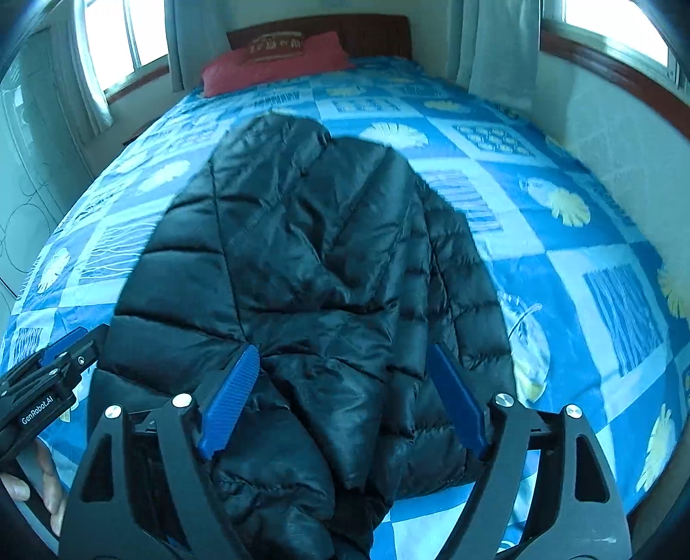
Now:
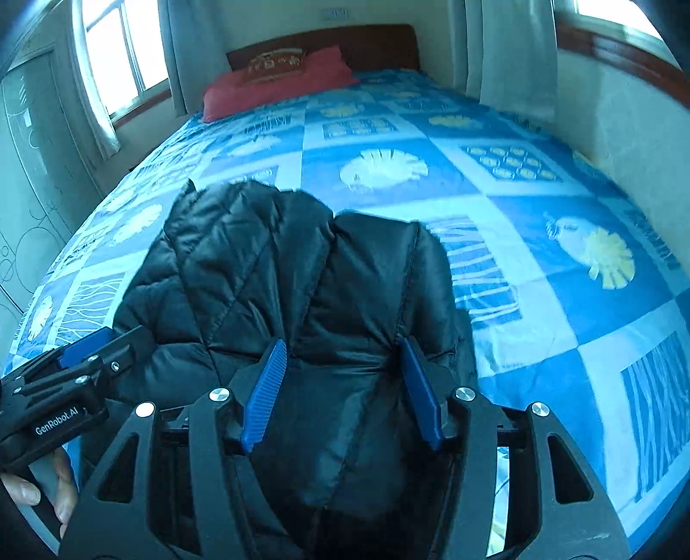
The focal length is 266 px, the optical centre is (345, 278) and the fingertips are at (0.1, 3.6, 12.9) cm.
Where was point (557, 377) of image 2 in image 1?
[534, 267]
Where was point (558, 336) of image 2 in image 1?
[530, 242]
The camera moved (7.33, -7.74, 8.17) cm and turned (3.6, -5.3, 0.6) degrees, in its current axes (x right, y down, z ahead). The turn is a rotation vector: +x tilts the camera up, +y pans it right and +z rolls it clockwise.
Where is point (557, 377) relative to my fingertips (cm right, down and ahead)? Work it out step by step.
Same point in image 1: (534, 267)
Lens distortion: too large to triangulate
Depth by eye ≈ 14.6 cm
Right of the camera ≈ 16.6 cm
Down from the camera ≈ 7.8 cm
Offset = (right, down, depth) - fingertips = (16.6, 7.8, 14.6) - (0.1, 3.6, 12.9) = (16.5, 4.2, 1.7) cm
Between the fingers? no
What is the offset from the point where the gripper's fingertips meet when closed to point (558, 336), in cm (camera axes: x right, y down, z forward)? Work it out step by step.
Same point in image 1: (530, 242)
Lens distortion: too large to triangulate
Depth by eye ≈ 16.6 cm
Right of the camera ≈ 18.0 cm
Down from the camera ≈ 4.9 cm
Offset = (right, down, depth) - fingertips = (18.0, 4.9, 16.6) - (0.1, 3.6, 12.9) = (17.9, 1.3, 3.7) cm
Between the fingers? no
